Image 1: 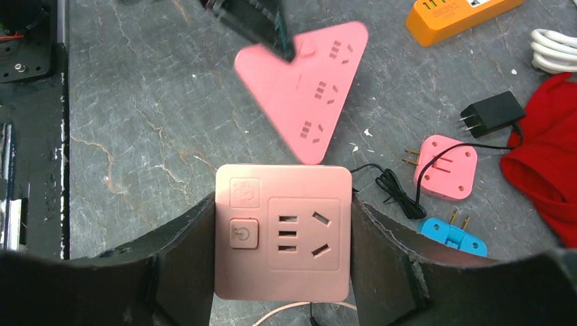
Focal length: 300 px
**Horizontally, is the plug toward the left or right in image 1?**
right

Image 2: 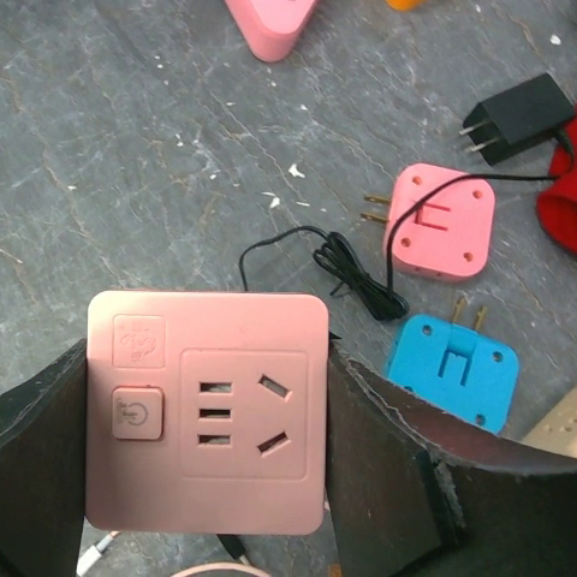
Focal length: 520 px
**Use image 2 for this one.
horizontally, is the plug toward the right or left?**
right

